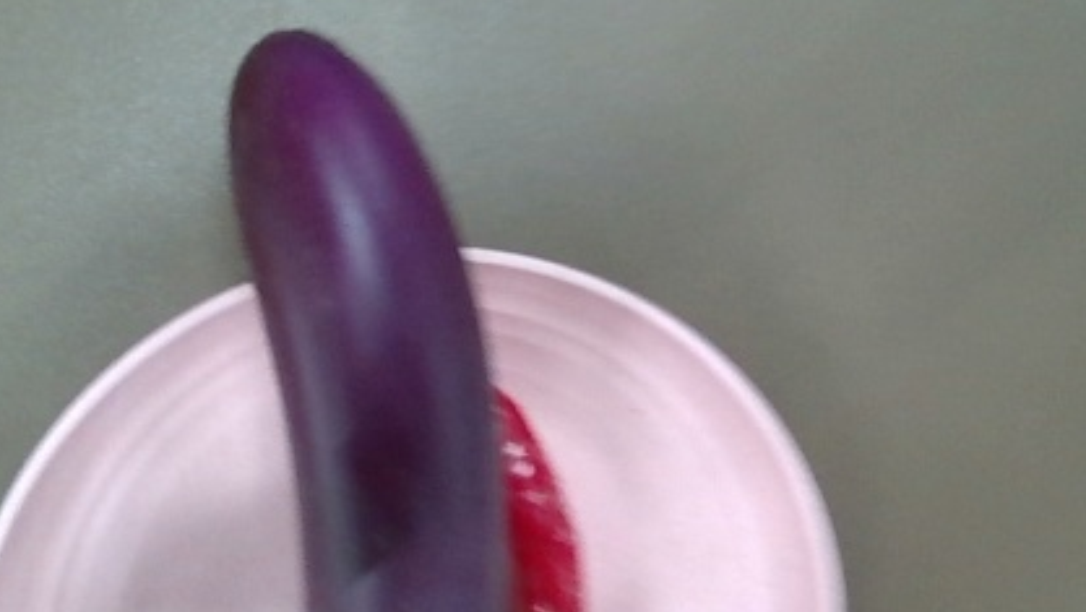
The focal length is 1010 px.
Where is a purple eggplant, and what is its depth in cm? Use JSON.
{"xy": [352, 240], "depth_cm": 17.7}
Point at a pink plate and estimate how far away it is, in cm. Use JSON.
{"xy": [136, 566], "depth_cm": 23.5}
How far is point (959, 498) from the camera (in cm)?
27.7
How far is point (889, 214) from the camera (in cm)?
26.4
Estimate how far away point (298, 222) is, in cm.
17.9
